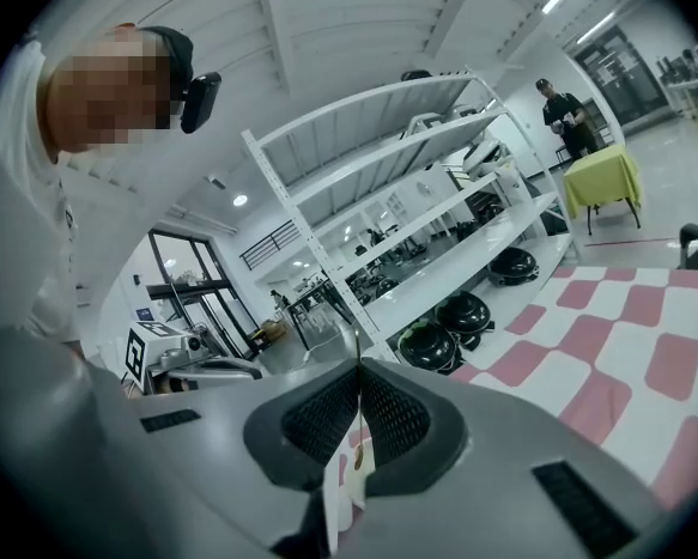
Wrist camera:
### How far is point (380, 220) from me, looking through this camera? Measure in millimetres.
6950 mm.

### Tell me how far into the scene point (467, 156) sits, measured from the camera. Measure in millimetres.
1062 mm.

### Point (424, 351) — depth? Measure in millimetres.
941 mm.

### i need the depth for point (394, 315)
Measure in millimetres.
972 mm.

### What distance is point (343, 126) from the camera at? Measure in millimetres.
1008 mm.

